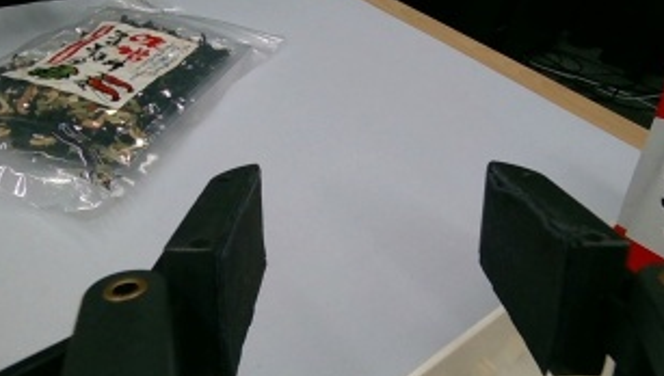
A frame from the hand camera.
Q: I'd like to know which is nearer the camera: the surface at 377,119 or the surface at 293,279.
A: the surface at 293,279
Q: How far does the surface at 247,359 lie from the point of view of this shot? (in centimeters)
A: 23.5 cm
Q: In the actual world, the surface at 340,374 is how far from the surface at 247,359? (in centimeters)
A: 4.6 cm
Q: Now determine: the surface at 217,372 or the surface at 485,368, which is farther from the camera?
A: the surface at 485,368
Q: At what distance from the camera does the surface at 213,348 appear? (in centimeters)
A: 7.3 cm
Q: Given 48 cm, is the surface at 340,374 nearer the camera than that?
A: yes
